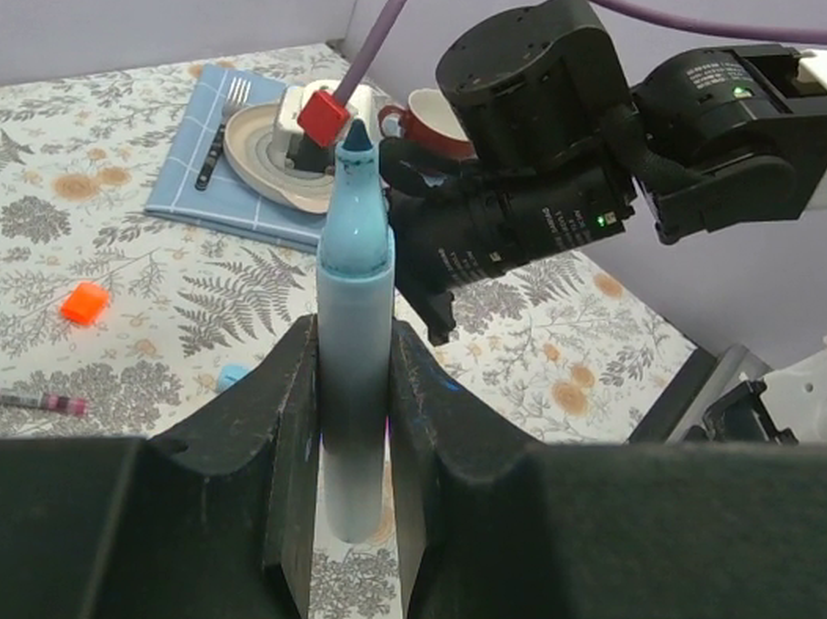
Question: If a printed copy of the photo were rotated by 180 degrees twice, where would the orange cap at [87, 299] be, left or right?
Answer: Left

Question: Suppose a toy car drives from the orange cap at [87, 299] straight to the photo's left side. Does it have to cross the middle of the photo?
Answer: No

